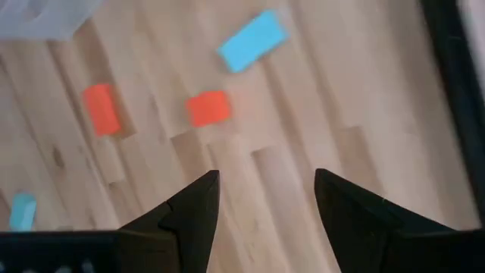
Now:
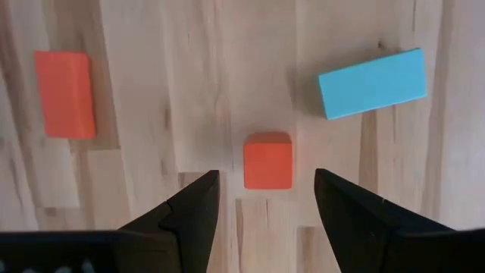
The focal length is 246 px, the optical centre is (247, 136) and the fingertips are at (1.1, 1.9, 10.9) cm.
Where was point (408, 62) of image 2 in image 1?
[266, 19]
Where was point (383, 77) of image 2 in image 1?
[255, 34]
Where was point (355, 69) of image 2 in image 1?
[238, 35]
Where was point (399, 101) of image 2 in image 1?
[272, 45]
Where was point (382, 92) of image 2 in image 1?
[259, 43]
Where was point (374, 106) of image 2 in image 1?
[258, 53]
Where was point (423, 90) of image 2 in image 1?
[281, 32]
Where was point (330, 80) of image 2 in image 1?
[229, 47]
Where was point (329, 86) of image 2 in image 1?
[229, 51]
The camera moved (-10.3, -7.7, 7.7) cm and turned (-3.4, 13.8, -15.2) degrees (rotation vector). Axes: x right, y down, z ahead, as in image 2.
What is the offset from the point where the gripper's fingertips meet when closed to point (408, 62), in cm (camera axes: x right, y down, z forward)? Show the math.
Match in image 1: (266, 19)
Lens distortion: small
With the camera's turn undone = (266, 19) rotated by (3.4, -13.8, 15.2) degrees = (240, 3)
Parallax in x = 240 - 408 = -168 px
Pixels from centre = 240 - 247 = -7 px
Depth = (focal length × move right - pixels from centre × move ahead) / parallax = (246 × (-10.3) - (-7) × 7.7) / (-168) = (-2533.8 - (-53.9)) / (-168) = -2479.9 / (-168) = 14.8 cm
Right of the camera = (x - centre x) × depth / focal length = (408 - 247) × 14.8 / 246 = 9.7 cm
Down from the camera = (y - centre y) × depth / focal length = (62 - 136) × 14.8 / 246 = -4.5 cm
From the fingertips = (right, down, depth) - fingertips = (9.7, -4.5, 14.8) - (1.1, 1.9, 10.9) = (8.6, -6.4, 3.9) cm
Between the fingers? no
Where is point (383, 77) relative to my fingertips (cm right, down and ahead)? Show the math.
Match in image 1: (255, 34)
Lens distortion: small
With the camera's turn undone = (255, 34) rotated by (3.4, -13.8, 15.2) degrees = (225, 14)
Parallax in x = 225 - 383 = -158 px
Pixels from centre = 225 - 247 = -22 px
Depth = (focal length × move right - pixels from centre × move ahead) / parallax = (246 × (-10.3) - (-22) × 7.7) / (-158) = (-2533.8 - (-169.4)) / (-158) = -2364.4 / (-158) = 15.0 cm
Right of the camera = (x - centre x) × depth / focal length = (383 - 247) × 15.0 / 246 = 8.3 cm
Down from the camera = (y - centre y) × depth / focal length = (77 - 136) × 15.0 / 246 = -3.6 cm
From the fingertips = (right, down, depth) - fingertips = (8.3, -3.6, 15.0) - (1.1, 1.9, 10.9) = (7.2, -5.5, 4.1) cm
Between the fingers? no
